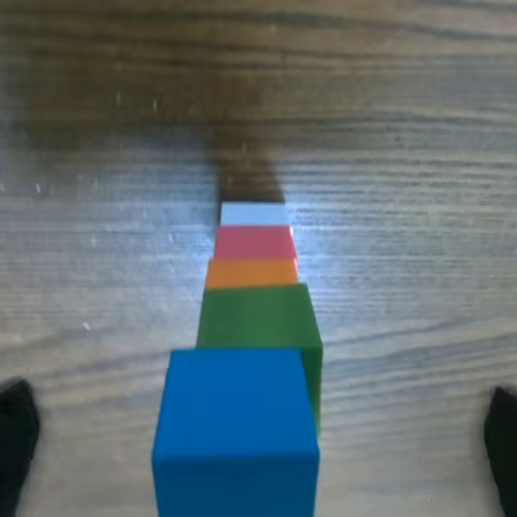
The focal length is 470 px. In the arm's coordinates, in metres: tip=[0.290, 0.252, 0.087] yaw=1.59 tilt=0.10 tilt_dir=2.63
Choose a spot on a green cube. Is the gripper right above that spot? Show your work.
Green cube: pixel (252, 316)
Going straight down, the gripper lands at: (259, 407)
Error right in the image ≈ -0.002 m
Error up in the image ≈ 0.014 m
Image right, in the arm's axes = (cos(yaw), sin(yaw)) = (cos(1.59), sin(1.59)) = (-0.019, 1.000)
Image up, in the arm's axes = (-sin(yaw), cos(yaw)) = (-1.000, -0.019)
Move = error right × image right + error up × image up = -0.002 × (-0.019, 1.000) + 0.014 × (-1.000, -0.019) = (-0.014, -0.002) m
Target = tip + move = (0.290, 0.252) + (-0.014, -0.002) = (0.276, 0.250) m
Length of the move = √((-0.014)² + (-0.002)²) = 0.014 m
Lined up (within 0.02 m)? 0.014 < 0.02, so yes
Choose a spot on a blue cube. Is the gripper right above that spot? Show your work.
Blue cube: pixel (236, 454)
Going straight down, the gripper lands at: (259, 407)
Error right in the image ≈ -0.005 m
Error up in the image ≈ 0.013 m, ignoring height (the point only appears below the landing spot because of the viewpoint)
Image right, in the arm's axes = (cos(yaw), sin(yaw)) = (cos(1.59), sin(1.59)) = (-0.019, 1.000)
Image up, in the arm's axes = (-sin(yaw), cos(yaw)) = (-1.000, -0.019)
Move = error right × image right + error up × image up = -0.005 × (-0.019, 1.000) + 0.013 × (-1.000, -0.019) = (-0.013, -0.005) m
Target = tip + move = (0.290, 0.252) + (-0.013, -0.005) = (0.277, 0.247) m
Length of the move = √((-0.013)² + (-0.005)²) = 0.014 m
Lined up (within 0.02 m)? 0.014 < 0.02, so yes
